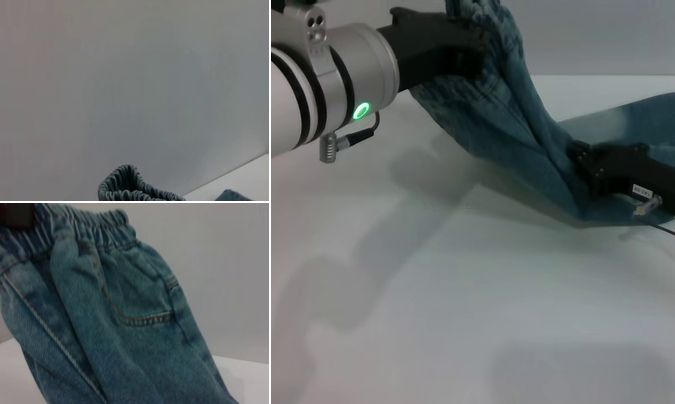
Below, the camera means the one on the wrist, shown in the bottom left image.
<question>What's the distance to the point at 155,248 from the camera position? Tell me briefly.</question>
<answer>The camera is separated from the point at 155,248 by 40.5 cm.</answer>
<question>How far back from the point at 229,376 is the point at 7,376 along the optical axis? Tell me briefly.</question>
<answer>The extra depth of the point at 7,376 over the point at 229,376 is 13.3 cm.</answer>
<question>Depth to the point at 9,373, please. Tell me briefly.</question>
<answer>The point at 9,373 lies at roughly 50.3 cm from the camera.</answer>
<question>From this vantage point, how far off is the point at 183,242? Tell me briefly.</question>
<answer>From the lens, the point at 183,242 is about 37.1 cm away.</answer>
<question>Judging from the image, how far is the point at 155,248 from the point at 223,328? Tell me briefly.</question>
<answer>Taking depth into account, the point at 155,248 and the point at 223,328 are 16.3 cm apart.</answer>
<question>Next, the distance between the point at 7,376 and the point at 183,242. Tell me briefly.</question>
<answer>The estimated distance from the point at 183,242 to the point at 7,376 is 40.8 cm.</answer>
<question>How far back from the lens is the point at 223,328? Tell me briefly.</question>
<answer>The point at 223,328 sits 38.8 cm from the camera.</answer>
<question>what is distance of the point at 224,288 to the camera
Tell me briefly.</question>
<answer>Measured from the camera, the point at 224,288 is 36.2 cm away.</answer>
